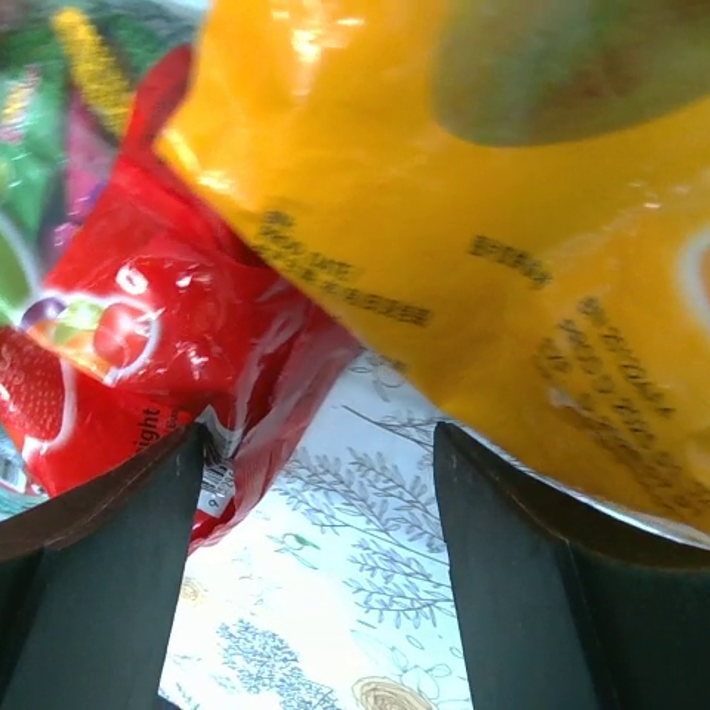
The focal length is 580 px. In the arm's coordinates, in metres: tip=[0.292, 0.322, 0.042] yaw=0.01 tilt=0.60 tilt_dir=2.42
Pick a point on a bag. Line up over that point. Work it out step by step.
Bag: at (536, 198)
Where the gripper would land: (357, 389)
Offset right in the picture ~ 0.048 m
Offset up in the picture ~ 0.070 m
Picture right, in the arm's axes = (cos(yaw), sin(yaw)) = (cos(0.01), sin(0.01)) = (1.000, 0.010)
Picture up, in the arm's axes = (-sin(yaw), cos(yaw)) = (-0.010, 1.000)
Move = offset right * picture right + offset up * picture up = 0.048 * (1.000, 0.010) + 0.070 * (-0.010, 1.000) = (0.047, 0.070) m
Target = tip + move = (0.292, 0.322) + (0.047, 0.070) = (0.339, 0.392) m
Length of the move = sqrt(0.047**2 + 0.070**2) = 0.084 m
Lined up to begin with (within 0.02 m)? 0.084 >= 0.02, so no
